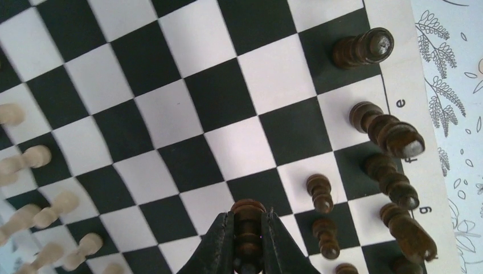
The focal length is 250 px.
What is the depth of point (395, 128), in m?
0.103
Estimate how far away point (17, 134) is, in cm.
18.5
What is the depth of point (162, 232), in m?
0.192
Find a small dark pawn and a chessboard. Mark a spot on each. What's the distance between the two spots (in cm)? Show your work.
Small dark pawn: at (324, 228), depth: about 16.4 cm
Chessboard: at (187, 97), depth: about 15.8 cm
Offset across the image: about 12.5 cm
Depth offset = 16.4 - 15.8 = 0.6 cm
Straight-line distance = sqrt(offset across the image^2 + depth offset^2) = sqrt(12.5^2 + 0.6^2) = 12.5 cm
